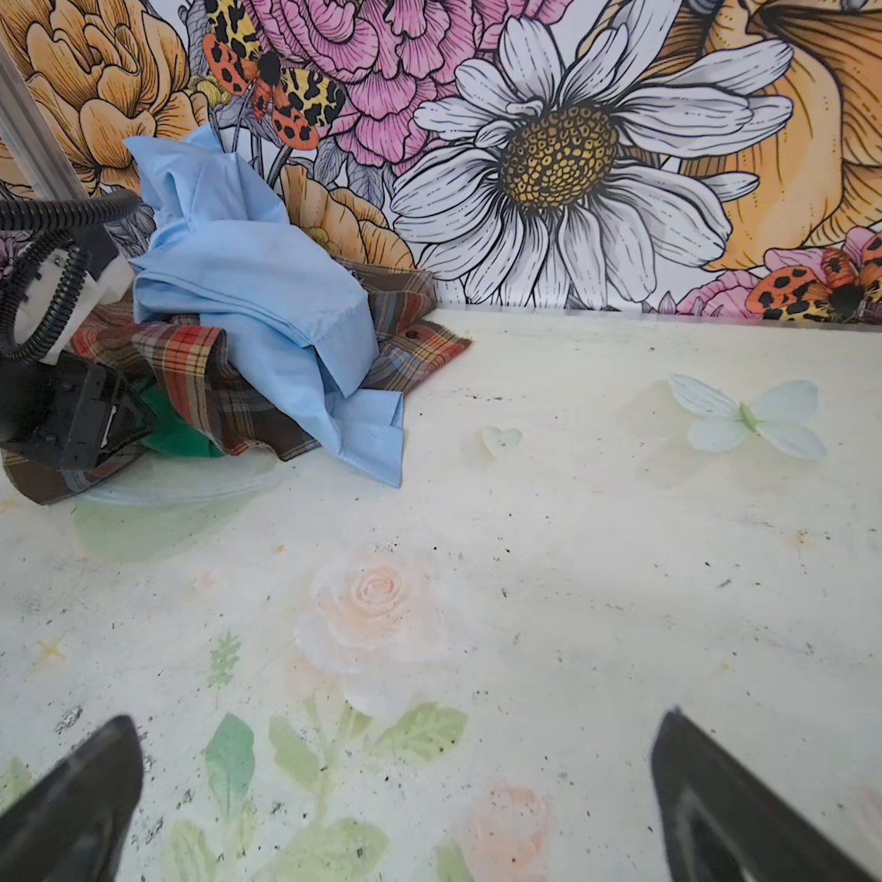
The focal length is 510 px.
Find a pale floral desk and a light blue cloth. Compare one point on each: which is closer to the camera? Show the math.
Pale floral desk: pixel (629, 558), depth ≈ 34.2 cm
Light blue cloth: pixel (247, 281), depth ≈ 44.9 cm
Compare the depths: 34.2 < 44.9
Closer: pale floral desk
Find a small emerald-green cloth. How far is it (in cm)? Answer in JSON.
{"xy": [180, 436], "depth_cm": 47.2}
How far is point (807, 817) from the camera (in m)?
0.24
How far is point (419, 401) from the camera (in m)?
0.48
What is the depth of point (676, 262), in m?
0.49
